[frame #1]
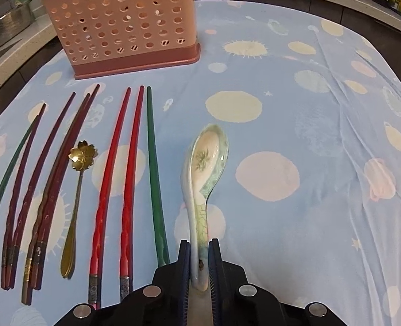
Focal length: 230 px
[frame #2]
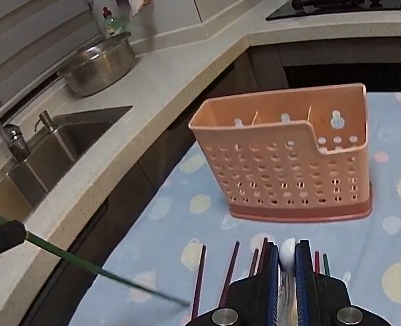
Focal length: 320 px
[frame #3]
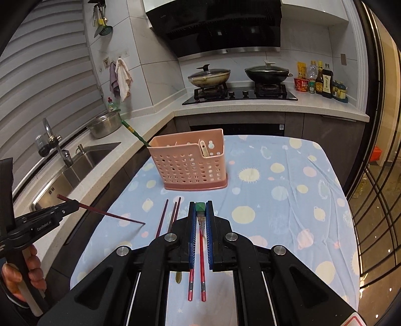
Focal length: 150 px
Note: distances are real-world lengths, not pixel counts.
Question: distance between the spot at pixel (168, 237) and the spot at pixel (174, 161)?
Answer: 30.9 cm

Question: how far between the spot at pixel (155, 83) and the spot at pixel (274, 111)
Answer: 80.0 cm

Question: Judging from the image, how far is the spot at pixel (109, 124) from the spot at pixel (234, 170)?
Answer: 83.4 cm

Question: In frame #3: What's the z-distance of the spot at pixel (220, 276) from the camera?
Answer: 23.5 cm

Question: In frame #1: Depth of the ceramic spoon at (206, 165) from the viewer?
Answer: 15.9 cm

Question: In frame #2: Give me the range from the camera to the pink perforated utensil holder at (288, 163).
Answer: 32.5 cm

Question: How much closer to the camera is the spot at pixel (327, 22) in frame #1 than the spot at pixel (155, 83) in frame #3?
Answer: 58.3 cm

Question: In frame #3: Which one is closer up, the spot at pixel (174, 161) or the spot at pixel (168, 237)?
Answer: the spot at pixel (168, 237)

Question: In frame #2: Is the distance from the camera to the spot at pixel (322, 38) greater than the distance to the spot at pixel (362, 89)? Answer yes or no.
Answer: yes

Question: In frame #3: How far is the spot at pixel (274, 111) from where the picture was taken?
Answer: 75.3 cm

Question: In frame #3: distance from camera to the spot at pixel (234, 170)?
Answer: 46.2 cm

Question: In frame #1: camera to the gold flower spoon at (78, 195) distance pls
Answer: 16.8 cm

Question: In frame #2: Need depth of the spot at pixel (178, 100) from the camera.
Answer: 69.1 cm

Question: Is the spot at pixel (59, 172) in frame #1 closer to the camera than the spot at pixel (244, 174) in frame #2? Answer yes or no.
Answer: yes

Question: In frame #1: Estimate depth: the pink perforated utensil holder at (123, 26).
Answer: 22.1 cm

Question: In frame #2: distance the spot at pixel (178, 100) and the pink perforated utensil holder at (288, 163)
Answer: 41.4 cm

